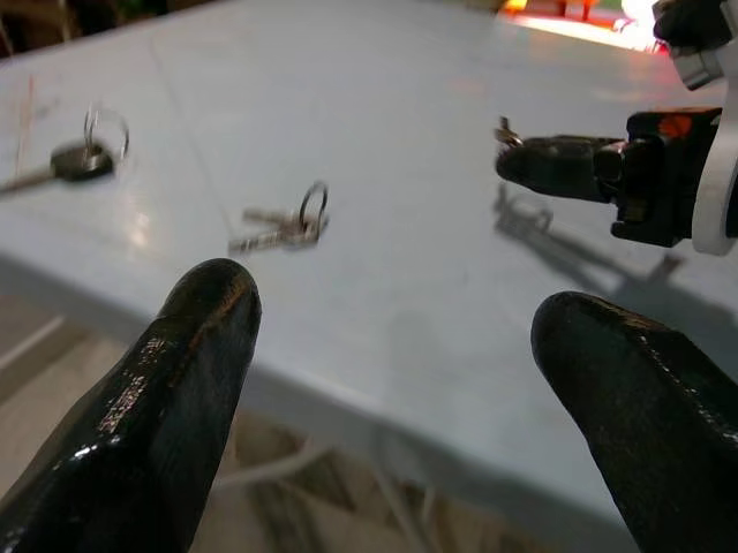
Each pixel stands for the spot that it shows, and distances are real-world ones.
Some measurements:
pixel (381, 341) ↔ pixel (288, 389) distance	4.7 centimeters
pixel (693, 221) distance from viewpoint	19.2 centimeters
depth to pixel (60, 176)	28.9 centimeters
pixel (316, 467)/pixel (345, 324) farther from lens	pixel (316, 467)
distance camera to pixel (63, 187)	28.7 centimeters
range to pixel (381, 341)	21.7 centimeters
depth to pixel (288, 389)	20.2 centimeters
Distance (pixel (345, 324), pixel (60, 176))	21.0 centimeters
